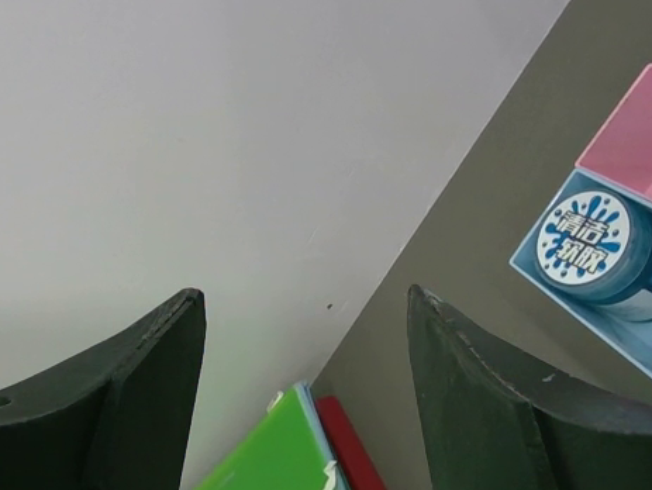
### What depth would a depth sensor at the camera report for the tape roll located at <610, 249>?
31 centimetres

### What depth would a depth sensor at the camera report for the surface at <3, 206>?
43 centimetres

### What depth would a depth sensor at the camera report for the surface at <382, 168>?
53 centimetres

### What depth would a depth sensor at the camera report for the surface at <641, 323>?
35 centimetres

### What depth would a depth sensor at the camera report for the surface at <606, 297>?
32 centimetres

